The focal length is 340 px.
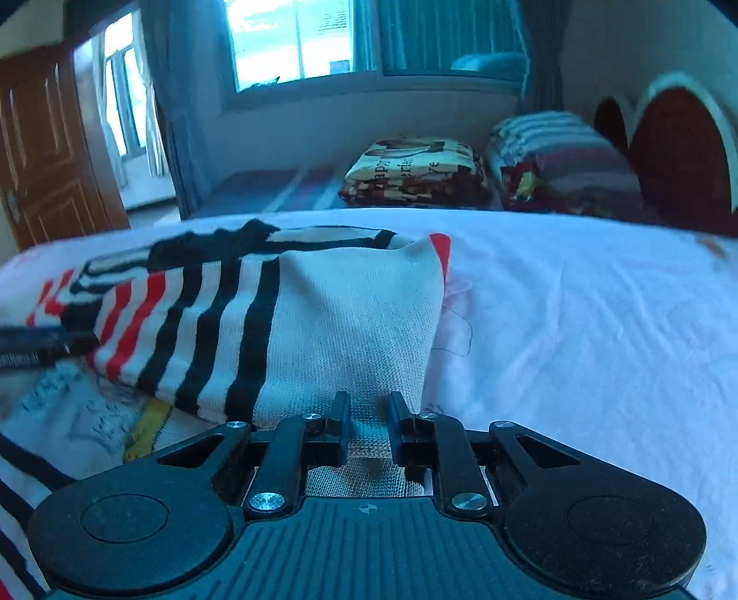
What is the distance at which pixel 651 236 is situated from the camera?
30.8 cm

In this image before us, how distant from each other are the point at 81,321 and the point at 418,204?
103.0 cm

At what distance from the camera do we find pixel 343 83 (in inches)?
55.80

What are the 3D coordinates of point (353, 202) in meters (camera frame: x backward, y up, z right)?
(-1.133, 0.402, -0.051)

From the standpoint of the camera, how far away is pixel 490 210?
1.036 metres

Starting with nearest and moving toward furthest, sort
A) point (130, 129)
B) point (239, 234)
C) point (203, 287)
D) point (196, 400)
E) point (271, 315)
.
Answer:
point (196, 400) < point (271, 315) < point (203, 287) < point (239, 234) < point (130, 129)

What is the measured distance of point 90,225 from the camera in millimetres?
1690

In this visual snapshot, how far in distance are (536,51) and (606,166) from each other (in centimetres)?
79.1

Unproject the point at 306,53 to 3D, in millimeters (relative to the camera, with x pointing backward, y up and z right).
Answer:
(-1447, 1456, -336)

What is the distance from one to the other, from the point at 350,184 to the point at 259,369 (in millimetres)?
1038

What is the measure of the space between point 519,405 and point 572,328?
0.082 metres

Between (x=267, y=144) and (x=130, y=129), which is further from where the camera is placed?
(x=130, y=129)

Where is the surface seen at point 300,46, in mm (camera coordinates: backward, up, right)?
(-1414, 1494, -368)

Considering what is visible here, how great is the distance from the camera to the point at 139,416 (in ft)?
0.541

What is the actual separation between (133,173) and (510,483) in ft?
13.994

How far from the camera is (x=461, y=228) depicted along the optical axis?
1.059 ft

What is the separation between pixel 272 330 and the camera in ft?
0.702

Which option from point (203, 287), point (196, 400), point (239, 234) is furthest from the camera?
point (239, 234)

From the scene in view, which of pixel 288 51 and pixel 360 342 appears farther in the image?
pixel 288 51

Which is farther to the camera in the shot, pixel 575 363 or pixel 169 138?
pixel 169 138

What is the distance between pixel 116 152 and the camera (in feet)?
8.555

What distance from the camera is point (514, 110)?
4.505 feet

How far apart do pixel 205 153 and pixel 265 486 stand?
201.9cm
